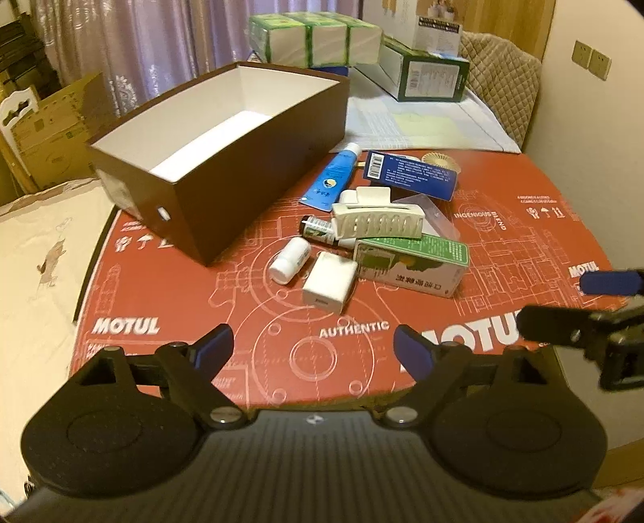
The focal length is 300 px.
Query: What distance is the brown box located at x=226, y=161 from the camera at, in inches? Answer in JSON.
Result: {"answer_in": 11.0}
Query: How far off is the spot at pixel x=378, y=112 from the red board located at x=523, y=250, in inches? Answer in JSON.
Result: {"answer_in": 16.2}
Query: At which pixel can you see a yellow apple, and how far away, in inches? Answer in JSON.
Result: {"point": null, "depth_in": null}
